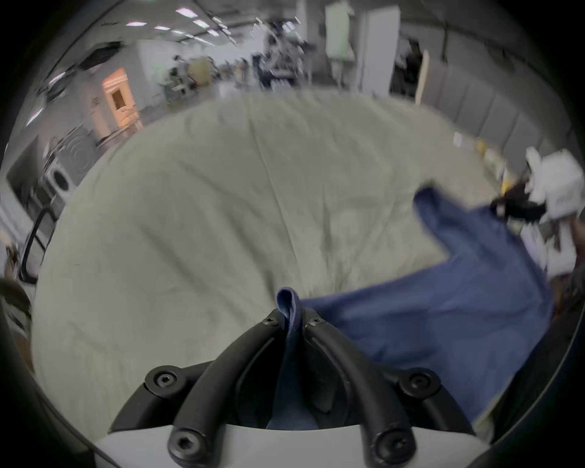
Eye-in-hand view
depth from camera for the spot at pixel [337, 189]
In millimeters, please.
~215 millimeters
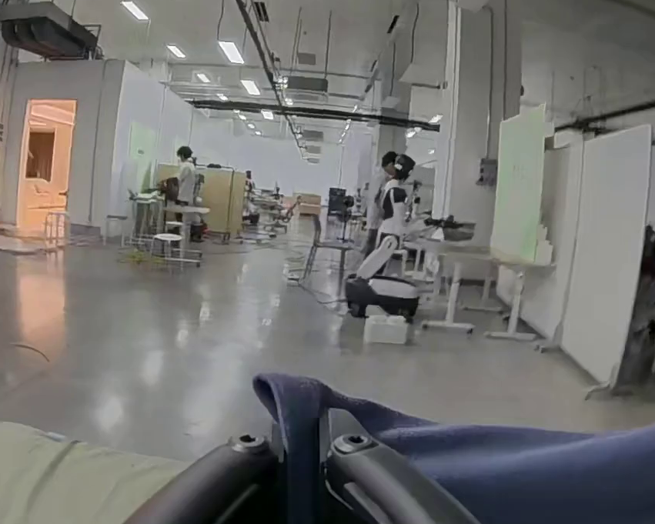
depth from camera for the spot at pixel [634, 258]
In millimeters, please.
~2373 millimeters
